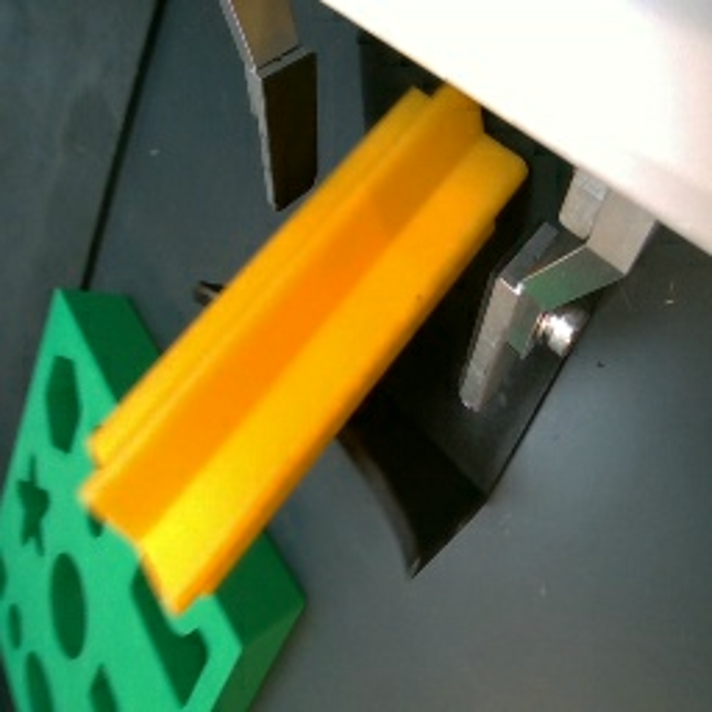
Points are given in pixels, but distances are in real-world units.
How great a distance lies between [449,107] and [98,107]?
296mm

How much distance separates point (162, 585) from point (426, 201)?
11.8 cm

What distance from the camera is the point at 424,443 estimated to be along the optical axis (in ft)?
0.608

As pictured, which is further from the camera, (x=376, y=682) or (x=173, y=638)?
(x=173, y=638)

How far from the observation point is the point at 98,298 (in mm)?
316

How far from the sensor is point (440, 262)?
0.455 feet

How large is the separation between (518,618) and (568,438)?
0.061 m

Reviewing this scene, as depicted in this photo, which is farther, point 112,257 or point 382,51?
point 112,257

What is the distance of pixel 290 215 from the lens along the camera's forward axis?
24.9cm

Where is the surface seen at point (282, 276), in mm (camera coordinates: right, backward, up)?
(-19, -125, 18)

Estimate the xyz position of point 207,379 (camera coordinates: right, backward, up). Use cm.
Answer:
(-3.8, -11.8, -0.4)

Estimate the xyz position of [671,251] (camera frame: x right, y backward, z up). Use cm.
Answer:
(11.5, -15.3, 2.9)

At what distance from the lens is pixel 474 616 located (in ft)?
0.627

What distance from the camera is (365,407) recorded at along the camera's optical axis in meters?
0.178

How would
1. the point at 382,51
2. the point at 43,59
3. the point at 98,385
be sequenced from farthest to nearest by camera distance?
the point at 43,59, the point at 98,385, the point at 382,51

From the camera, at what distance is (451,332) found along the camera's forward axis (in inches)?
7.46

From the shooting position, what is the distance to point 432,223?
14.4 centimetres

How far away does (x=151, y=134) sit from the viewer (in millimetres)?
322

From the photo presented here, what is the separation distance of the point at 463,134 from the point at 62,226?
1.099ft

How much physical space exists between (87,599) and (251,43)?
0.274 m

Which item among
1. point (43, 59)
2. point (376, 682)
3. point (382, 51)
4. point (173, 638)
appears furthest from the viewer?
point (43, 59)

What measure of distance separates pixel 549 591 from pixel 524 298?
0.111m

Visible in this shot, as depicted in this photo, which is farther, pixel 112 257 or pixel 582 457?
pixel 112 257
